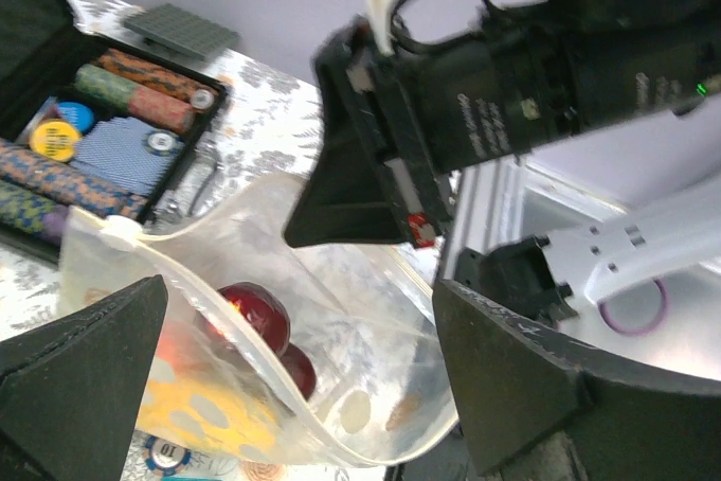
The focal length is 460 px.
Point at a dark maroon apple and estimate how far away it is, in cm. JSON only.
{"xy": [263, 310], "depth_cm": 32.5}
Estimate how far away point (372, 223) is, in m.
0.242
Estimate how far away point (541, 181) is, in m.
0.676
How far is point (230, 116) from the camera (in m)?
0.610
